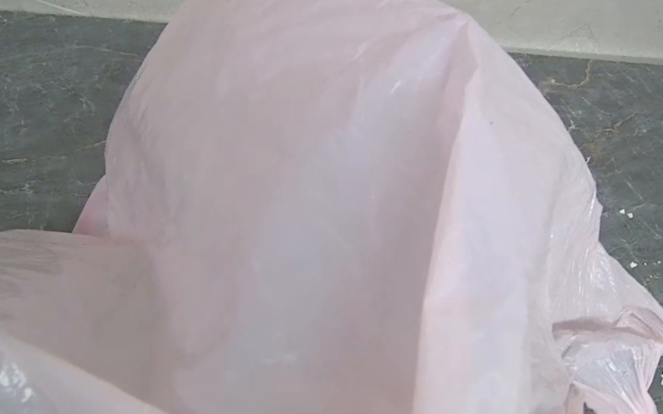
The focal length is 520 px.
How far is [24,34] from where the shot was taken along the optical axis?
1.621 ft

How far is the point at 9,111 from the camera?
440 mm

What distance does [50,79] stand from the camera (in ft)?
1.524

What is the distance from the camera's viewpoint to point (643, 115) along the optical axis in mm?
517

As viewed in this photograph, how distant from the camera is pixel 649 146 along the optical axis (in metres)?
0.487

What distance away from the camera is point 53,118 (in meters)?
0.439

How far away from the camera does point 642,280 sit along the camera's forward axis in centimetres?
39.2

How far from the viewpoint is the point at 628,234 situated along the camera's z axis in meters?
0.418

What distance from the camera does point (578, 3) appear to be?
554mm
